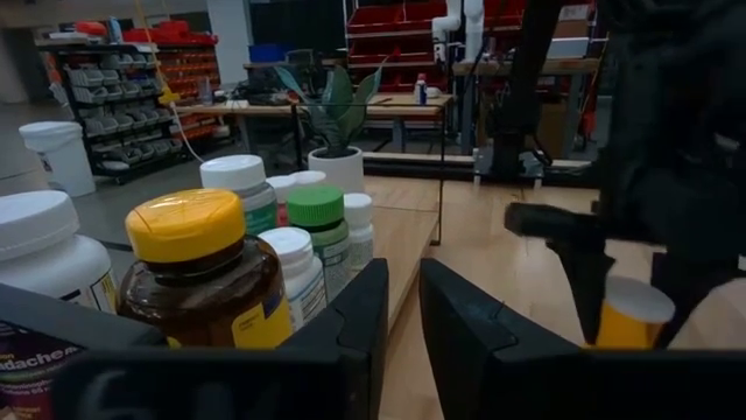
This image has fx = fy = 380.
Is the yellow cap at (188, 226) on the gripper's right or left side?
left

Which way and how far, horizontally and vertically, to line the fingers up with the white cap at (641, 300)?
17.8 centimetres to the right, 9.3 centimetres down

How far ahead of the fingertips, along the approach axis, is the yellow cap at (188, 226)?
~4.1 centimetres

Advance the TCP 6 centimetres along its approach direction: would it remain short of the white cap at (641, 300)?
yes

